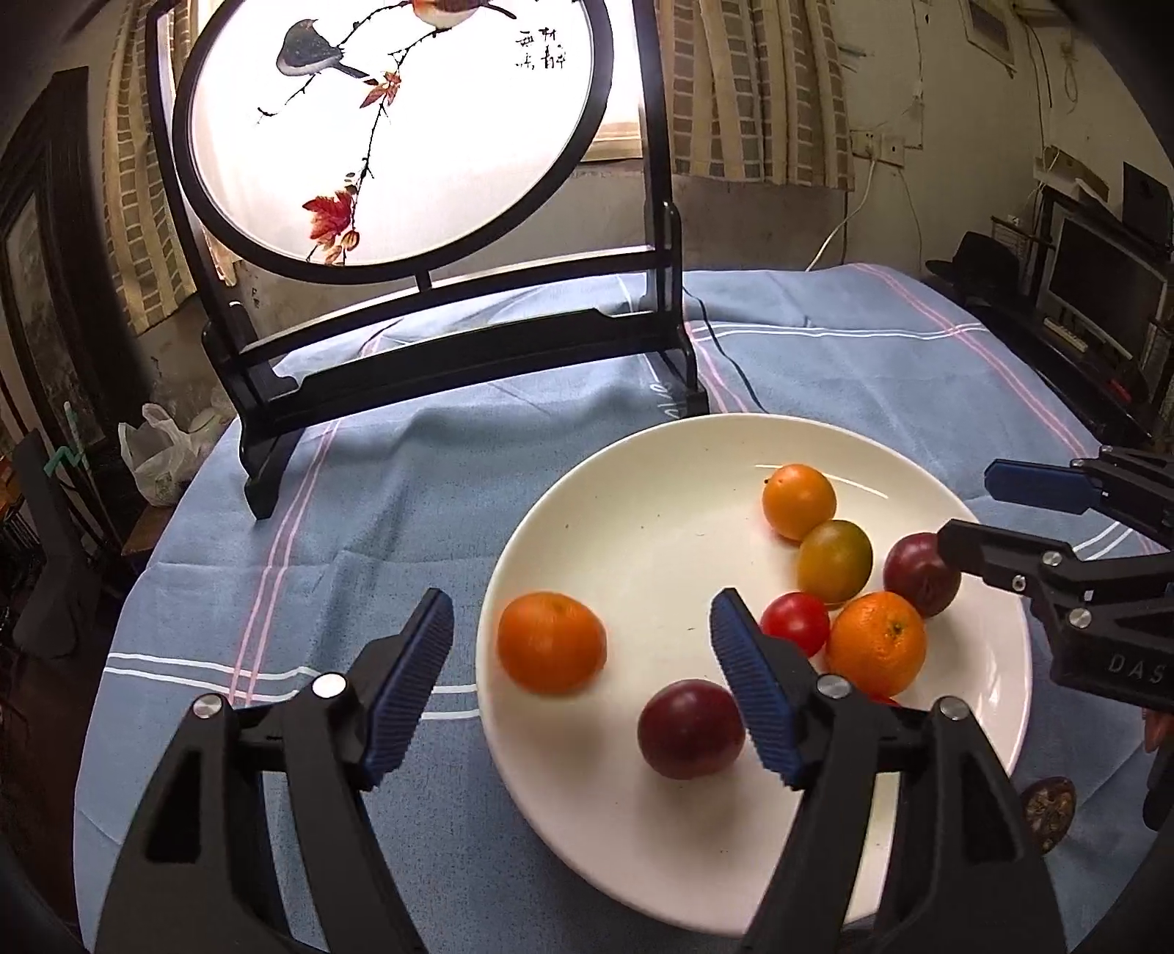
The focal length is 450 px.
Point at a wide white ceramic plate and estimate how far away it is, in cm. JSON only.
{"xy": [660, 843], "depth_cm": 12.0}
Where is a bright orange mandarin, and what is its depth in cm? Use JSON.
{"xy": [551, 643], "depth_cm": 15.9}
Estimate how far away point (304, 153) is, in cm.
18.8
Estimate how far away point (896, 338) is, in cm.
37.4
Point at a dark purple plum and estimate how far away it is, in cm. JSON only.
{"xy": [690, 728], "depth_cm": 12.7}
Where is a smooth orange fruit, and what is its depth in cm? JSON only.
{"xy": [799, 501], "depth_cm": 20.0}
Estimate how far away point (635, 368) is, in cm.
36.2
